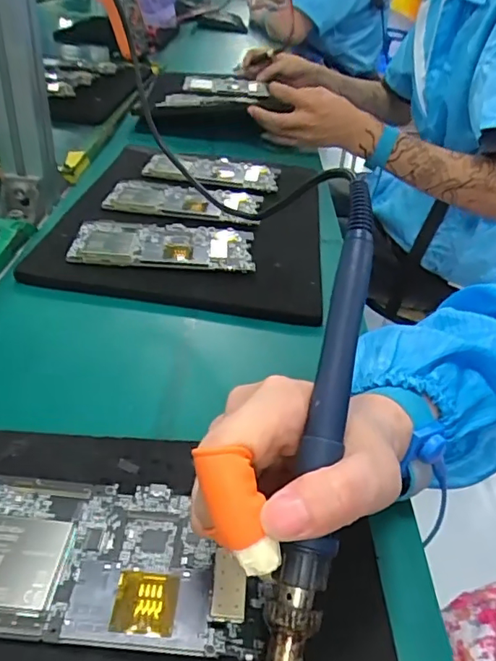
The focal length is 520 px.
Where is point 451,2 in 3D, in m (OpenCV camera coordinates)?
(0.294, -0.473, 0.746)

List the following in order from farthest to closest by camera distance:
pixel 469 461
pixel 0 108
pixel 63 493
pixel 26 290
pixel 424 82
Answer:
pixel 424 82
pixel 0 108
pixel 26 290
pixel 469 461
pixel 63 493

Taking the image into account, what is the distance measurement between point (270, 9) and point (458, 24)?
131.7 centimetres

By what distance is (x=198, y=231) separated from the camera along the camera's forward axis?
48.2 centimetres

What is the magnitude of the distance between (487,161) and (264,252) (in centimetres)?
41.6

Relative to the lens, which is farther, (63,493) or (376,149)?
(376,149)

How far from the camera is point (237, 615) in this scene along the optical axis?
0.703 ft

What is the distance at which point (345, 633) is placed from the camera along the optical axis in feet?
0.72

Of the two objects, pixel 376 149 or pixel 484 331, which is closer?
pixel 484 331

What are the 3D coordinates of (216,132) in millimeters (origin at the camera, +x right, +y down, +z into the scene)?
(-45, -286, 748)

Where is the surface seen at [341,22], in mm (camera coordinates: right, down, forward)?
(265, -872, 1462)

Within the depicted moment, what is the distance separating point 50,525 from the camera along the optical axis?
0.791ft

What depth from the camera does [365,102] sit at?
1.04 meters

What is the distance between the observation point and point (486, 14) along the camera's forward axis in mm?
674

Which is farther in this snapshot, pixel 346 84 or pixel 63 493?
pixel 346 84

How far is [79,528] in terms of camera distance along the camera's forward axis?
24.1cm

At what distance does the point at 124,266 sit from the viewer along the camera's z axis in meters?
0.43

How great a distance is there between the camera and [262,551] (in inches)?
6.79

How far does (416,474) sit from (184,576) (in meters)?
0.13

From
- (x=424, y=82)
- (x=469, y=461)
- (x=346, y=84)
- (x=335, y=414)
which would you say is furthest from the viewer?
(x=346, y=84)

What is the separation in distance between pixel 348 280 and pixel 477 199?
604 mm

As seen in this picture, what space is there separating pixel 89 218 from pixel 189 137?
1.097 feet

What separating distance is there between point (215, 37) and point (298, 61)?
34.58 inches
